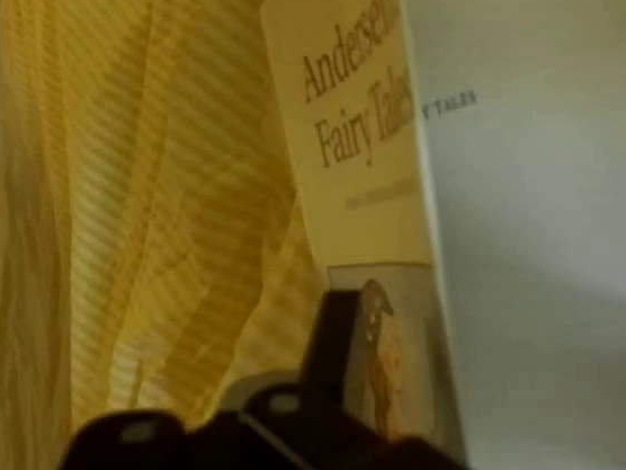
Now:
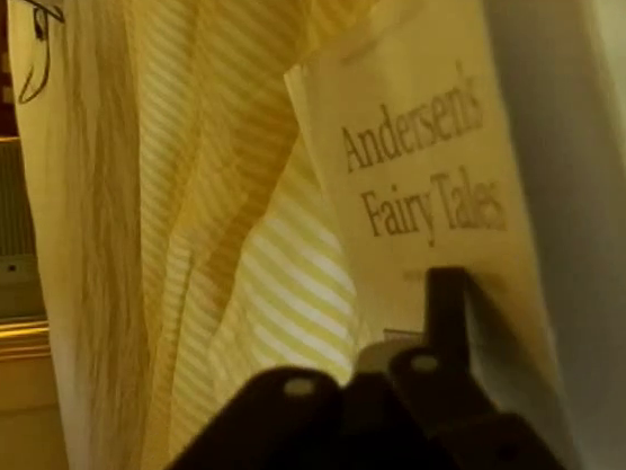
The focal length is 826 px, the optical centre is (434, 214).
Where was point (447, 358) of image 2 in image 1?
on the gripper
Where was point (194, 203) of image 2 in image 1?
[143, 305]
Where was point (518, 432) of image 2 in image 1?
on the gripper
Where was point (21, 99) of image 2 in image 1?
out of view
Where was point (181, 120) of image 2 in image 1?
[120, 226]
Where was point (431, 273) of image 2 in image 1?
moved
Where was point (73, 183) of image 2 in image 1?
out of view
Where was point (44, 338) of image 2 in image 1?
out of view
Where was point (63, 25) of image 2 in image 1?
out of view
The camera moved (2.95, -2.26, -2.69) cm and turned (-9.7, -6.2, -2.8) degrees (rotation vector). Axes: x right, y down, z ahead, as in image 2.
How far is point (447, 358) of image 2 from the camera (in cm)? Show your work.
In image 1: it moves with the camera, so can't triangulate
Depth by eye ≈ 12.7 cm
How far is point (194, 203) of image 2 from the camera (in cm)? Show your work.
In image 1: (143, 305)
Lens distortion: small
With the camera's turn undone = (143, 305) rotated by (9.7, 6.2, 2.8) degrees = (240, 152)
Disparity in y = 152 - 203 = -51 px
Pixels from centre = 152 - 214 = -62 px
Depth = (focal length × move down - pixels from centre × move ahead) / disparity = (826 × (-2.26) - (-62) × (-2.69)) / (-51) = (-1866.76 - 166.78) / (-51) = -2033.54 / (-51) = 39.9 cm
